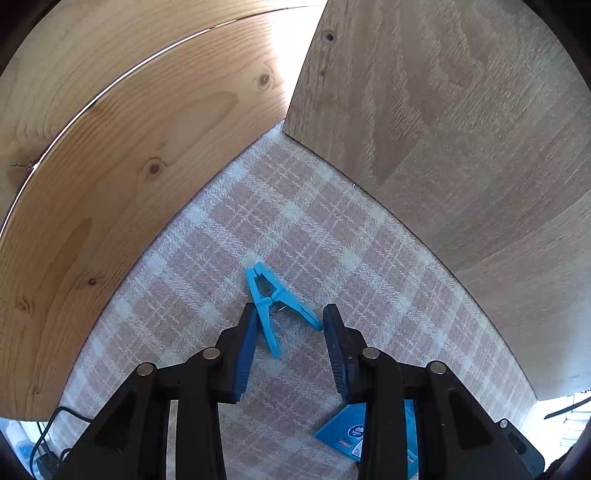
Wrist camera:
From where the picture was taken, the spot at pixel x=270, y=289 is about 11.6 cm away.
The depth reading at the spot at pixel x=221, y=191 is 12.6 cm.
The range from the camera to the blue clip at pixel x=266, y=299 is 10.6 cm.
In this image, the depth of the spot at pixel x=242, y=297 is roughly 11.3 cm.
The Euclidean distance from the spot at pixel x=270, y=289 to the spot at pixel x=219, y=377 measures 5.9 cm.
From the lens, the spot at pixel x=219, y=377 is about 6.2 cm away.
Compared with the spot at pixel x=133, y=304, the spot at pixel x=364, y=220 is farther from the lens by 3.1 cm.
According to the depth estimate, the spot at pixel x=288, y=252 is 12.2 cm from the camera.
